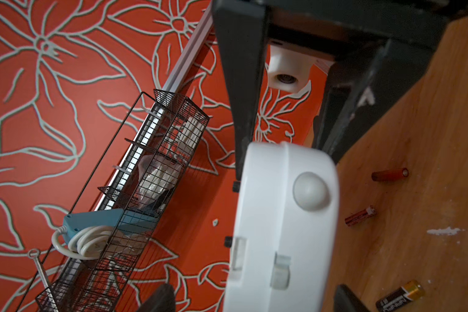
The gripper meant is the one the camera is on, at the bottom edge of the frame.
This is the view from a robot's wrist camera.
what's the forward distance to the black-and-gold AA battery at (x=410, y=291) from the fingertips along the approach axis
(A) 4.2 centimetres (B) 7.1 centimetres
B
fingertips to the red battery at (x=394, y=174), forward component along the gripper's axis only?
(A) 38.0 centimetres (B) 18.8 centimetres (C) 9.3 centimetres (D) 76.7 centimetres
B
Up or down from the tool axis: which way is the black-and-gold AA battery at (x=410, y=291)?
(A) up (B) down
B
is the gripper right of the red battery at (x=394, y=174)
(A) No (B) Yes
A
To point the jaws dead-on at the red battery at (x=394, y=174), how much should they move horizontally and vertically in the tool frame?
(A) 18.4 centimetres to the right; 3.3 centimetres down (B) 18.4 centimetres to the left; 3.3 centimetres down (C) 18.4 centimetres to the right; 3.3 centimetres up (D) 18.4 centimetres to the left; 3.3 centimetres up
A
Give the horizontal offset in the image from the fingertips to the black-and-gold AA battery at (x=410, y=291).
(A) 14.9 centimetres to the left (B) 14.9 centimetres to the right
B
